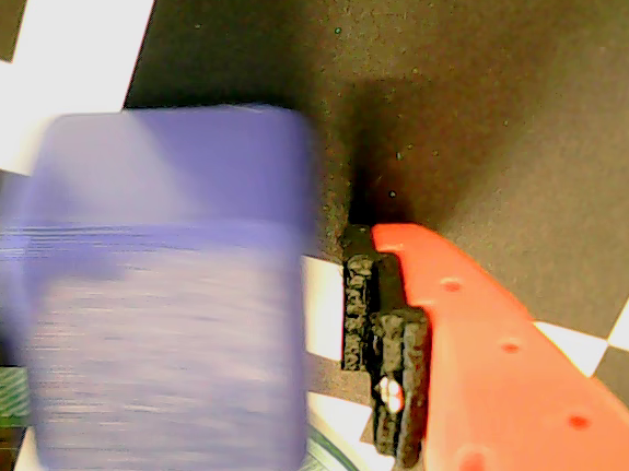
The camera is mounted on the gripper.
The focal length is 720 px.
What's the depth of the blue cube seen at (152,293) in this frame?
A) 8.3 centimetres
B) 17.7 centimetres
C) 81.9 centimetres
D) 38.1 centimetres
A)
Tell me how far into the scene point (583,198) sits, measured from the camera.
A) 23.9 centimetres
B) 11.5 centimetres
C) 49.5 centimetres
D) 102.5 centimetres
B)
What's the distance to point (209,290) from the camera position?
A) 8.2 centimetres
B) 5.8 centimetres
A)
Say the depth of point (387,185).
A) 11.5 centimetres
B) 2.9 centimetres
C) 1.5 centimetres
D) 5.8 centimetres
A)
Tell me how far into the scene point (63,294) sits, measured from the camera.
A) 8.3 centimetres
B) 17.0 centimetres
A)
